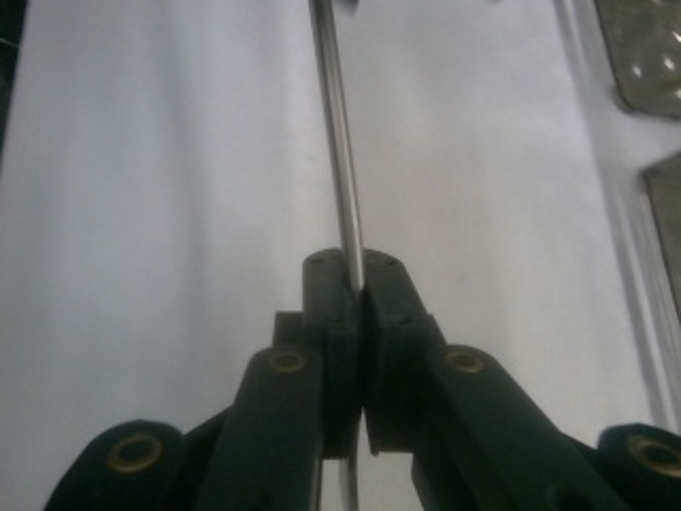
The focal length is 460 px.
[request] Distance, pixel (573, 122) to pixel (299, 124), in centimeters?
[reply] 13.2 centimeters.
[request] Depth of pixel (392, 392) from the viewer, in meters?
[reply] 0.075 meters.
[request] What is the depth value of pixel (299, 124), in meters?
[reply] 0.158 meters.
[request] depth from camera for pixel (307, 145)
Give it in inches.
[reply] 6.2 inches.
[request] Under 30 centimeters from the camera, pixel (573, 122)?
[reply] Yes.
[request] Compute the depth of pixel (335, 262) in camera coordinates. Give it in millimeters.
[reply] 94 millimeters.
